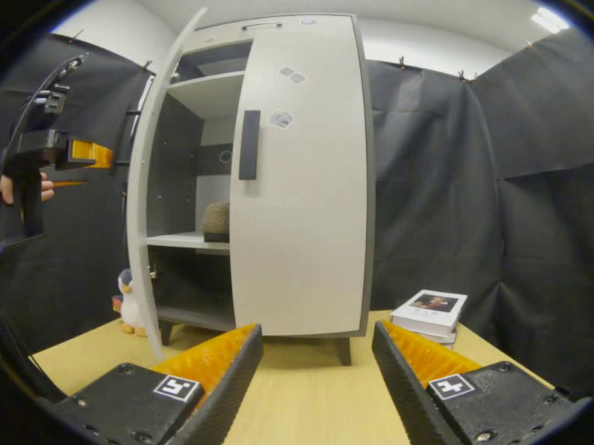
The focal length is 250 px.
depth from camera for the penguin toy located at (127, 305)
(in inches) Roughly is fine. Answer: 20 inches
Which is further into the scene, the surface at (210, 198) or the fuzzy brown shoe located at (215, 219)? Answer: the surface at (210, 198)
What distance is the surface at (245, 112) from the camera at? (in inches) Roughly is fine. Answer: 16 inches
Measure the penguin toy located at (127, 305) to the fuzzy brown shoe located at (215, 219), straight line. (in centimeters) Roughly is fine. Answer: 42 centimeters
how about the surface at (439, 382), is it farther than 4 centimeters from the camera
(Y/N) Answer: Y
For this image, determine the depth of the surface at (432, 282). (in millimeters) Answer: 948 millimeters
